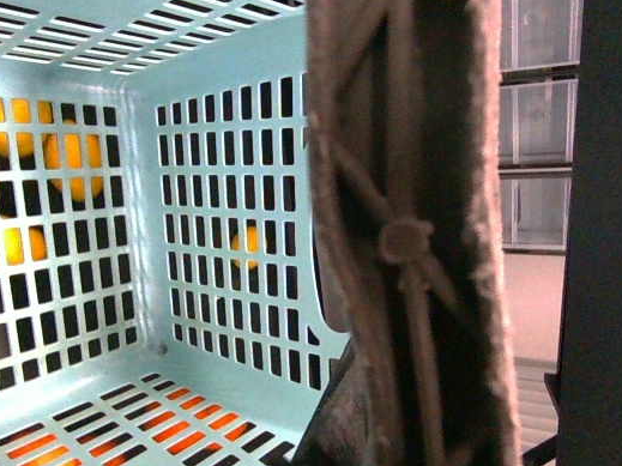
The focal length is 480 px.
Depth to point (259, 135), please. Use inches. 11.5 in
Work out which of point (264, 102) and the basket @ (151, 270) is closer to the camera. Point (264, 102)
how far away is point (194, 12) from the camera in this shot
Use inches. 9.0 in
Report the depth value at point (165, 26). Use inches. 9.6 in
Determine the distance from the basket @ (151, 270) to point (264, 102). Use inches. 6.1 in
